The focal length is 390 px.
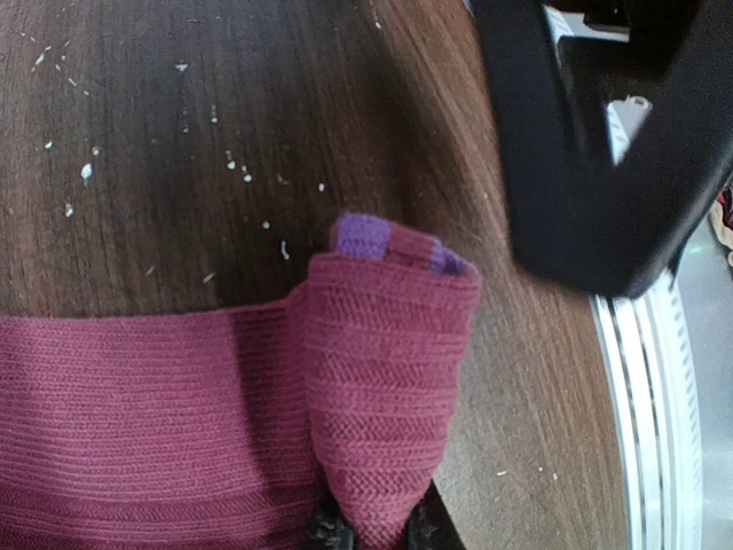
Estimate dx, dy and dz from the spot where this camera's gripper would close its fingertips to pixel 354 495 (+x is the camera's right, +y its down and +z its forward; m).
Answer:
(-0.005, -0.012, -0.025)

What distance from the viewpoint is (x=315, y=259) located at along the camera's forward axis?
0.247 ft

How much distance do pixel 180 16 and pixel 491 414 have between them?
178mm

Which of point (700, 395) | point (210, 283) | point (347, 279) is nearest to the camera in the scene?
point (347, 279)

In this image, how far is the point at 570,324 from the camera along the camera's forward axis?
15.6 centimetres

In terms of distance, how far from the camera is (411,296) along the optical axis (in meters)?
0.073

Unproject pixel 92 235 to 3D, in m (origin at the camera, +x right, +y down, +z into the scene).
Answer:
(-0.072, -0.013, 0.079)

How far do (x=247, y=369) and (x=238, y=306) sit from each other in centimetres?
1.6

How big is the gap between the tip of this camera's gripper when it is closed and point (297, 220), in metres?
0.077

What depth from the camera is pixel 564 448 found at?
5.52 inches

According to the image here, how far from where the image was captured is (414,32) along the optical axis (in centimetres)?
15.0

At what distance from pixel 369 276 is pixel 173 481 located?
0.217 ft

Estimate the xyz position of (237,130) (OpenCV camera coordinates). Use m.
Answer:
(-0.041, -0.047, 0.103)

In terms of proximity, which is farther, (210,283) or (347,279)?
(210,283)

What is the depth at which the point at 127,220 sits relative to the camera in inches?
3.32

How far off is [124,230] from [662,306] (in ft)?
0.926

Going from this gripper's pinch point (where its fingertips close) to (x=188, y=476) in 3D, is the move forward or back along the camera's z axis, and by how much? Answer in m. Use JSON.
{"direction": "back", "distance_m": 0.017}

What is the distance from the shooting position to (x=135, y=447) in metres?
0.072

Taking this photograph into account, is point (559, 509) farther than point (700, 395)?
No

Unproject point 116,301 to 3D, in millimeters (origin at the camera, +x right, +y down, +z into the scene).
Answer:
(-64, 4, 80)

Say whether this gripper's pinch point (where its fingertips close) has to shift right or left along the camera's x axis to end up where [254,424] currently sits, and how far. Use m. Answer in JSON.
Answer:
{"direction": "left", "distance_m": 0.031}

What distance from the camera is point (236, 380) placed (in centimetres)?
8.8

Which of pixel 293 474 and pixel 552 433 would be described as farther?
pixel 552 433

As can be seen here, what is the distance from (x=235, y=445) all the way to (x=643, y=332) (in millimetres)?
217

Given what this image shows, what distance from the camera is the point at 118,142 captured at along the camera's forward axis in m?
0.086

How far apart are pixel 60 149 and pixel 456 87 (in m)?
0.153

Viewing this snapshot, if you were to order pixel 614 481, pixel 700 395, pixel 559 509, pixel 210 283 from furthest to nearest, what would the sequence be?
1. pixel 700 395
2. pixel 614 481
3. pixel 559 509
4. pixel 210 283
